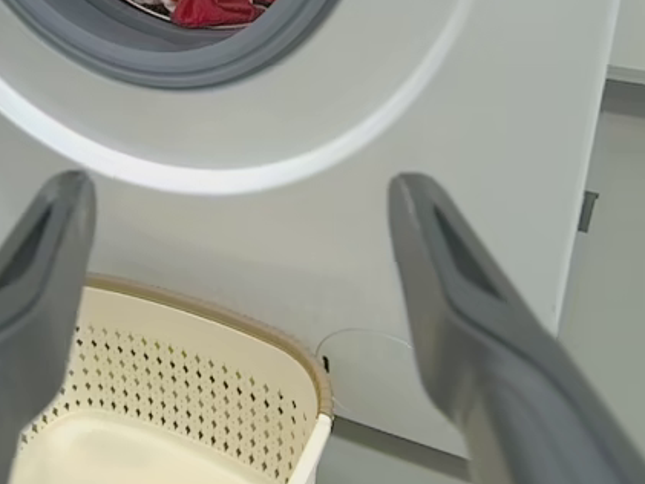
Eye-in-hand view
(1) From the camera's point of view, which is nearer: the washing machine near column 457, row 83 or the spot at column 63, row 101?
[1] the spot at column 63, row 101 [2] the washing machine near column 457, row 83
Solution: [2]
(2) Between the spot at column 376, row 25 and the spot at column 290, row 469, which is nearer the lens?
[1] the spot at column 290, row 469 [2] the spot at column 376, row 25
Solution: [2]
(3) Is the cream basket near column 167, row 432 nearer than 30 centimeters to the camera or not?
[1] Yes [2] No
Solution: [2]
(4) Is the spot at column 255, row 386 less than 40 centimeters away from where the picture was taken?
[1] No [2] Yes
Solution: [1]
(5) At what distance from the camera does the spot at column 40, row 474 appear?
[1] 63 centimeters [2] 40 centimeters [3] 16 centimeters [4] 25 centimeters
Solution: [1]
(6) Determine the distance from the cream basket near column 167, row 432 to the washing machine near column 457, row 83.
[1] 39 centimeters [2] 65 centimeters
Solution: [1]
